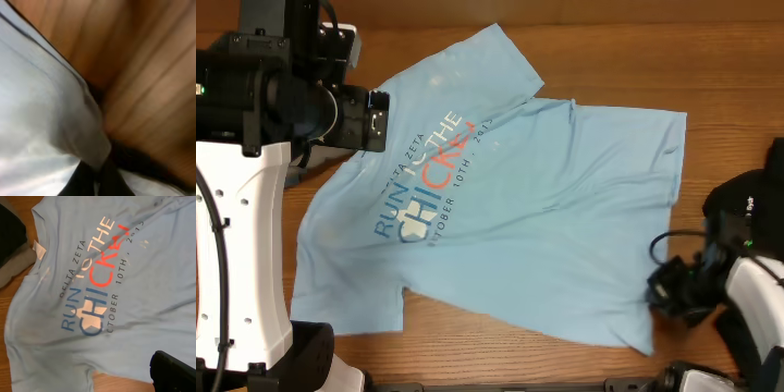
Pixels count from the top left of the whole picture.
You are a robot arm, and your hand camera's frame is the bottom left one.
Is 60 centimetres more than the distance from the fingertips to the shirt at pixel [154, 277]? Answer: Yes
